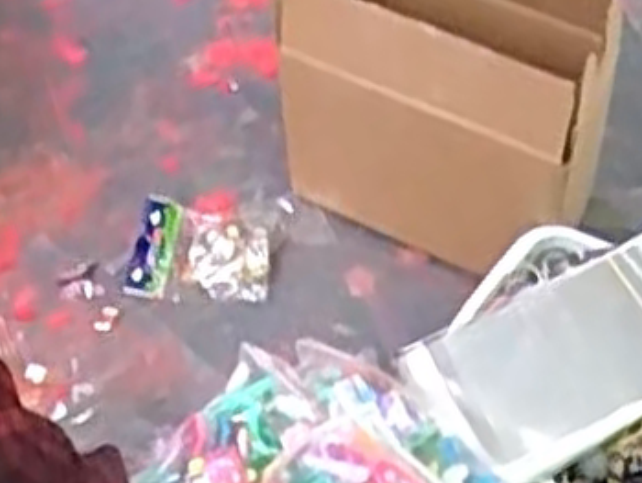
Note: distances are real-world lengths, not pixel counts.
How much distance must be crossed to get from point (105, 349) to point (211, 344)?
0.254 feet

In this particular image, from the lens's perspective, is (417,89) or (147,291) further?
(147,291)

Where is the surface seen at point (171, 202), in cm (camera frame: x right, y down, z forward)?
(-11.7, -3.0, 102.9)

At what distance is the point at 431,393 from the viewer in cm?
79.5

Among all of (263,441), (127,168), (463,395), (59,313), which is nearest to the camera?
(263,441)

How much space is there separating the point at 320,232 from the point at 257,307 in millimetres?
86

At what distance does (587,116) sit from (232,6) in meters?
0.444

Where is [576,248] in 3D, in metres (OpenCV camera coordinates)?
(0.179, 0.005, 0.890)

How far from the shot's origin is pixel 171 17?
3.985ft

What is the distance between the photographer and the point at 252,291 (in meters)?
0.993

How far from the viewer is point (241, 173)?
3.546 ft

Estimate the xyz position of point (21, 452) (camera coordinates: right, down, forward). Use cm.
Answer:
(-6.4, 4.6, 28.3)

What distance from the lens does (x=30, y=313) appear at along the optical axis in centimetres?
100.4

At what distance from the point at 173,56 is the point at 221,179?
0.611 feet

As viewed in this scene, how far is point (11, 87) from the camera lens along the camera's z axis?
1.166 metres

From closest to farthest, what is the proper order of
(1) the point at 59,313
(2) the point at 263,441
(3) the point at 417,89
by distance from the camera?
1. (2) the point at 263,441
2. (3) the point at 417,89
3. (1) the point at 59,313

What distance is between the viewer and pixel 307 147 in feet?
3.293

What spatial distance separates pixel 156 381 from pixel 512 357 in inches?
11.46

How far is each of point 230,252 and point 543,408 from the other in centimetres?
32.0

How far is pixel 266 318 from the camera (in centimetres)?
98.1

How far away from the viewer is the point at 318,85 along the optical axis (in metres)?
0.932

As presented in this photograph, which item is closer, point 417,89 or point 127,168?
point 417,89
